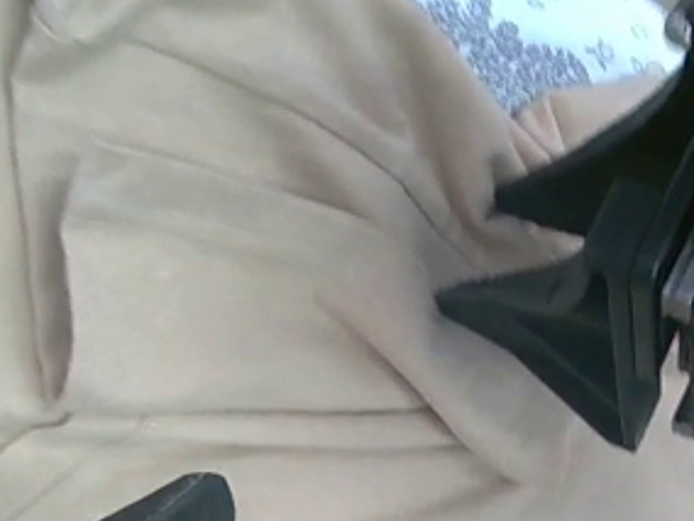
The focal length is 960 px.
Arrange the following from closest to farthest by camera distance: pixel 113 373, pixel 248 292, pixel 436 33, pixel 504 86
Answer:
pixel 113 373 → pixel 248 292 → pixel 436 33 → pixel 504 86

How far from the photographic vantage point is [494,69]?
0.340 m

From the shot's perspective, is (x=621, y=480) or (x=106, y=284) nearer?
(x=106, y=284)

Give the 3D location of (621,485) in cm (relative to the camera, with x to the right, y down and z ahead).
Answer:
(10.8, 8.8, 36.3)

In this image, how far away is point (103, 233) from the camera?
0.938 ft

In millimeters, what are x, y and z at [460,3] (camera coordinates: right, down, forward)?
(39, -86, 335)

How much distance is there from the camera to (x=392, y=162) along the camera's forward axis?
316 millimetres

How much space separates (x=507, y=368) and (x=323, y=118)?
0.343 feet

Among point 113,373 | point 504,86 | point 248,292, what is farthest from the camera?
point 504,86

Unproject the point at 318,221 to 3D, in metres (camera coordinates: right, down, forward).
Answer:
(-0.008, -0.012, 0.307)

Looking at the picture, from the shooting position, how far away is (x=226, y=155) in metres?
0.301

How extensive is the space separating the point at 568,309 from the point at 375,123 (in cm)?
9.8

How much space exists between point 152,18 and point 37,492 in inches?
5.47

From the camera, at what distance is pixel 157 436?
286mm

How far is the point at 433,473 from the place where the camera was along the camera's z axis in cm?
32.9

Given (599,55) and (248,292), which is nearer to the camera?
(248,292)

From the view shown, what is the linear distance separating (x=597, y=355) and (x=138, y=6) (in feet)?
0.535

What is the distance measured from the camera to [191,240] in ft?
0.958

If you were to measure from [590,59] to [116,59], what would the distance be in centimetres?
16.7

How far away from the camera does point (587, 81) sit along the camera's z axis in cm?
35.6

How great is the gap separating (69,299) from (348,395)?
90mm

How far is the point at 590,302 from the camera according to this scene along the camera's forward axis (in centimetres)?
24.2

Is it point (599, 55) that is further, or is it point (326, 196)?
point (599, 55)
